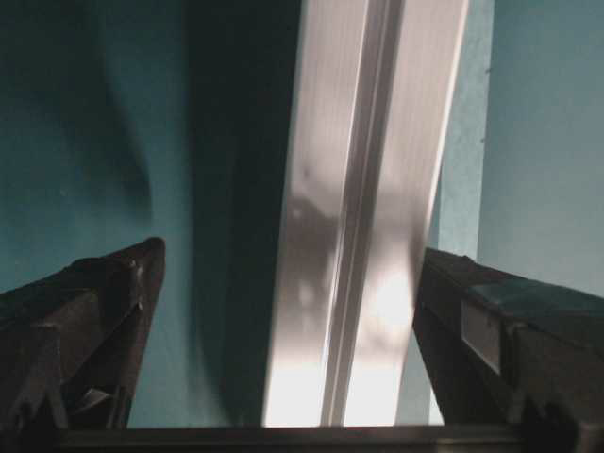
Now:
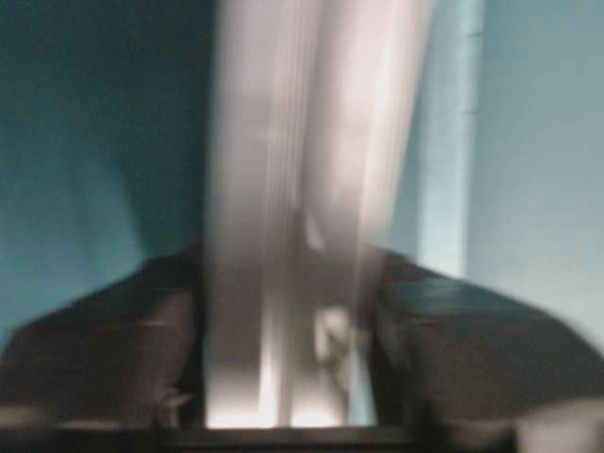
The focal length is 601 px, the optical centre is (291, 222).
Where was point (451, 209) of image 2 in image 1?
[466, 223]
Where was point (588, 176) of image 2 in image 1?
[588, 196]
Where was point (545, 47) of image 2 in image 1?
[553, 83]
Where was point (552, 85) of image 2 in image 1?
[558, 116]
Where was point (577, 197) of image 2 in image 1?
[577, 215]
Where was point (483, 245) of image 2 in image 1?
[493, 256]
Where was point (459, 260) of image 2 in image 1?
hidden
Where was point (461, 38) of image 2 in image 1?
[479, 73]
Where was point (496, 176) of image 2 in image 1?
[507, 195]
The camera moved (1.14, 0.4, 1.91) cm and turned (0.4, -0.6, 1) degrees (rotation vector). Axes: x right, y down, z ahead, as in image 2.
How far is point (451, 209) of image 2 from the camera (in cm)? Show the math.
Same point in image 1: (466, 223)
Lens distortion: small
Corrected for the turn = (466, 223) rotated by (-0.4, 0.6, -1) degrees = (473, 224)
Disparity in x = 473 − 451 = 22 px
Pixels from centre = 473 − 291 = 182 px
Depth = (focal length × move right − pixels from centre × move ahead) ÷ disparity = (601 × 1.14 − 182 × 1.91) ÷ 22 = (685.14 − 347.62) ÷ 22 = 337.52 ÷ 22 = 15.3 cm
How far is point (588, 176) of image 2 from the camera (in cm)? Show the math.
Same point in image 1: (588, 196)
Lens distortion: small
Corrected for the turn = (588, 196) rotated by (-0.4, 0.6, -1) degrees = (595, 195)
Disparity in y = 195 − 176 = 19 px
Pixels from centre = 195 − 222 = -27 px
Depth = (focal length × move down − pixels from centre × move ahead) ÷ disparity = (601 × 0.4 − (-27) × 1.91) ÷ 19 = (240.4 − (-51.57)) ÷ 19 = 291.97 ÷ 19 = 15.4 cm
